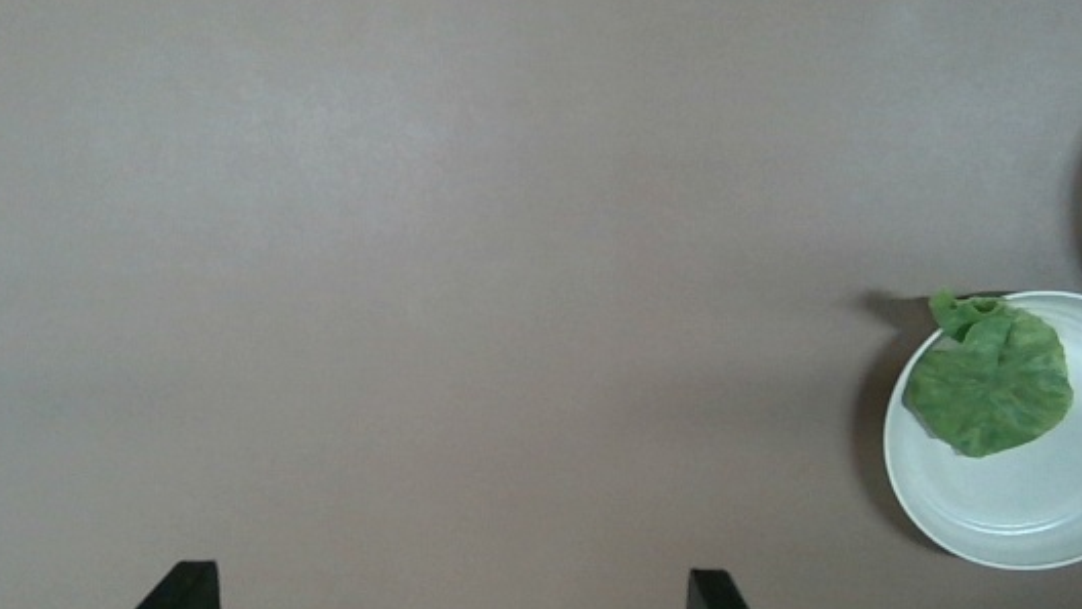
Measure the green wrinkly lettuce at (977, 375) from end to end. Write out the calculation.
Physical span ~ 10.6 cm
Endpoints: (920, 359), (1070, 402)
Apparent span = sqrt((1070 - 920)**2 + (402 - 359)**2) = 156 px
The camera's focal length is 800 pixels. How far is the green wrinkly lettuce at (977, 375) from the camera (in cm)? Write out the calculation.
Depth = focal length * physical span / apparent span = 800 * 10.6 / 156 = 54.4 cm
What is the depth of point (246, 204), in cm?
58.7
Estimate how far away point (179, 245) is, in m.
0.596
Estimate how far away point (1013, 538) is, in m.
0.564
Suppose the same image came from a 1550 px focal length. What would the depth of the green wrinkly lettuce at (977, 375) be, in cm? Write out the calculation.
Depth = focal length * physical span / apparent span = 1550 * 10.6 / 156 = 105.3 cm
